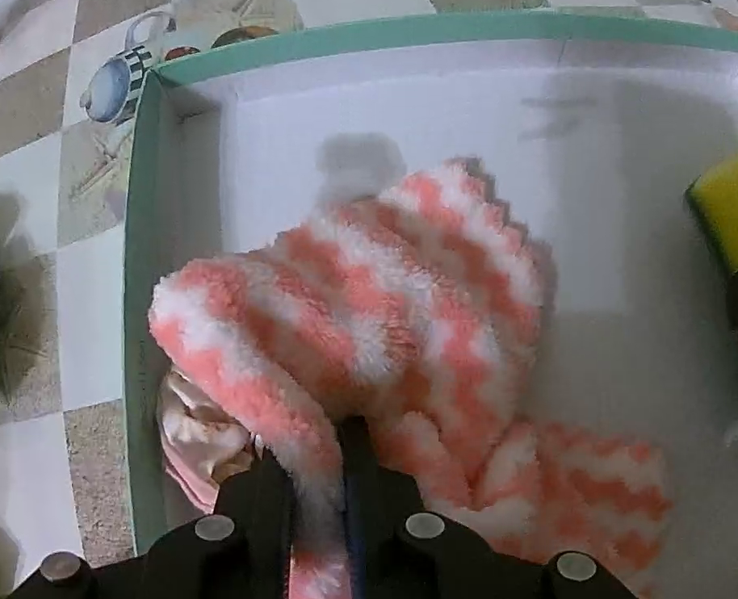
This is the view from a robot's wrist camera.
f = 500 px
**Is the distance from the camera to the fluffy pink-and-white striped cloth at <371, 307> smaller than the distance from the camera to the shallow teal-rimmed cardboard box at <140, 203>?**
Yep.

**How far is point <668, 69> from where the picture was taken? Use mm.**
~190 mm.

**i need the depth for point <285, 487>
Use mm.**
~90 mm.

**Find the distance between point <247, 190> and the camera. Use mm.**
~171 mm.

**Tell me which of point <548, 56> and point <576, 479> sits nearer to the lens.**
Point <576, 479>.

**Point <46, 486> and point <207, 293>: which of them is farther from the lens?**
Point <46, 486>.

